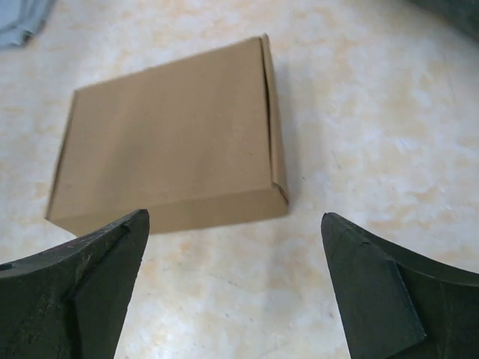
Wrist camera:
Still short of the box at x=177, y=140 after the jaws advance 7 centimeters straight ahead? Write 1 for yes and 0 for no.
1
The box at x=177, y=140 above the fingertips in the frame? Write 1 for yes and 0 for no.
1.
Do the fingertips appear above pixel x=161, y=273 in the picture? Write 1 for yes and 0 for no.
1.
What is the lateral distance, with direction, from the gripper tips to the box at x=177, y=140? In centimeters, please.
Looks like 5.9 centimeters to the left.
